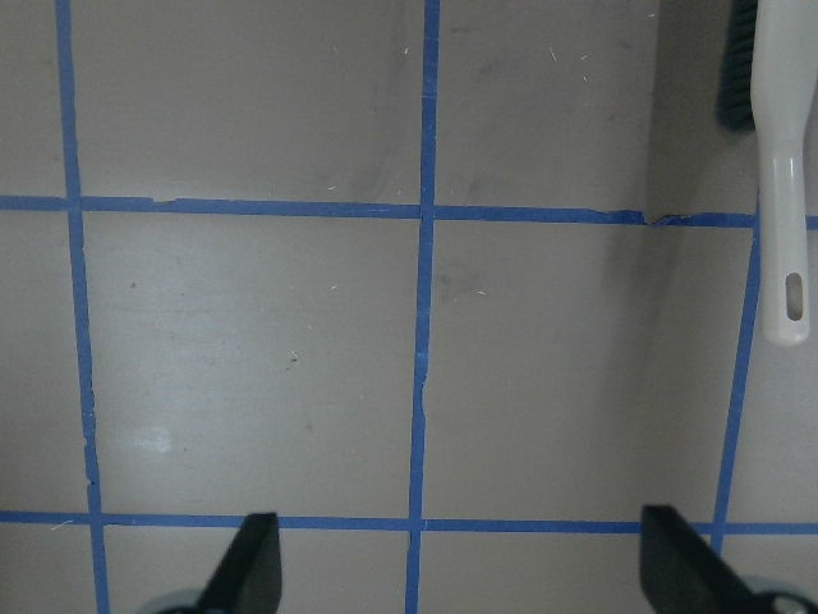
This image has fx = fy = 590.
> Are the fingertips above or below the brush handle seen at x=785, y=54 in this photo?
below
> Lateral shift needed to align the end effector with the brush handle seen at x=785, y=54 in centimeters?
right 20.5 centimetres
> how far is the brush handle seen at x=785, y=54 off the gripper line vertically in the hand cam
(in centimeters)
up 18.7 centimetres
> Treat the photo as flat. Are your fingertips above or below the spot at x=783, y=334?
below
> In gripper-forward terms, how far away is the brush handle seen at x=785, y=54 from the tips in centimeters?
20.7 centimetres
